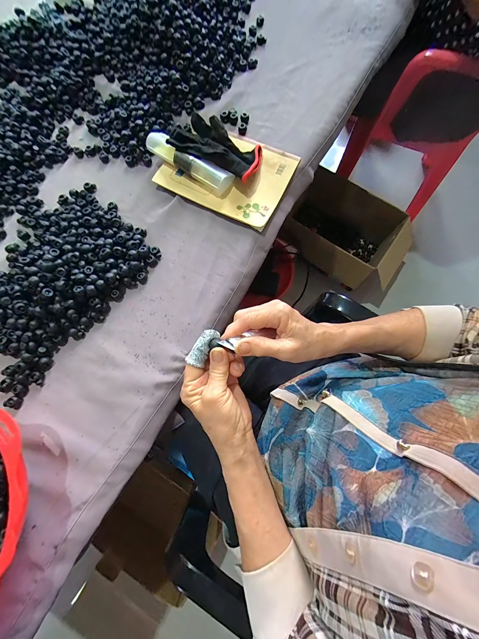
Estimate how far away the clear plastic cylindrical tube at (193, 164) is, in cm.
40.8
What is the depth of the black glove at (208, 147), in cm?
40.4
